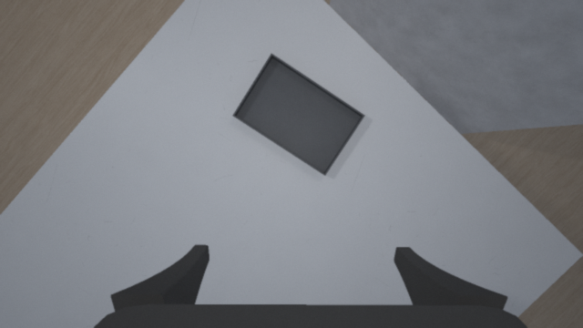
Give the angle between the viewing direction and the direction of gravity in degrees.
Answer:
4 degrees
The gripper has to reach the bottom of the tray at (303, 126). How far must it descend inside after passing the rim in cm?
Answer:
1.2 centimetres
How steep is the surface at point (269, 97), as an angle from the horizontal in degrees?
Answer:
0 degrees
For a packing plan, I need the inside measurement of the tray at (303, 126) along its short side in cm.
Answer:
11.2 centimetres
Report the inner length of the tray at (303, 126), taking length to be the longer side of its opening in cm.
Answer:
17.4 centimetres
